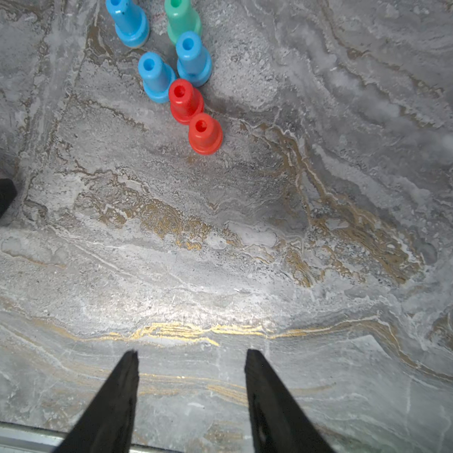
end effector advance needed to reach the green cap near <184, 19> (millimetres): 150
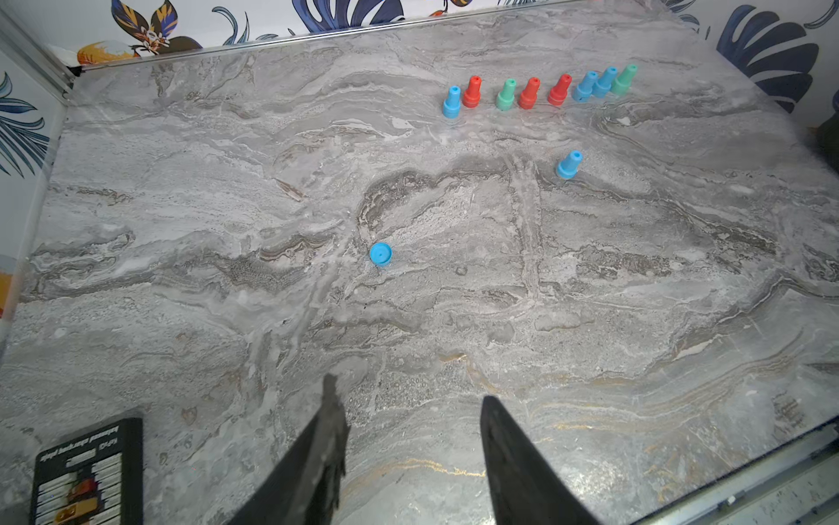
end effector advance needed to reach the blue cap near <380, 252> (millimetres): 244
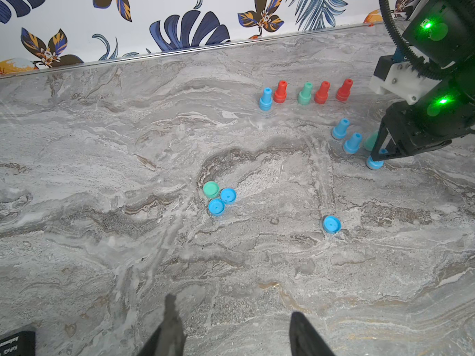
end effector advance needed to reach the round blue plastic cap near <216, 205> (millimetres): 260
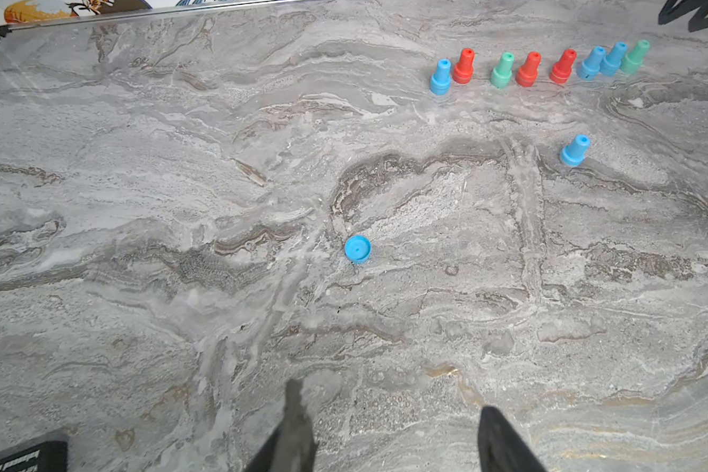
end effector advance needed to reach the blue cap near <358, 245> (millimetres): 250
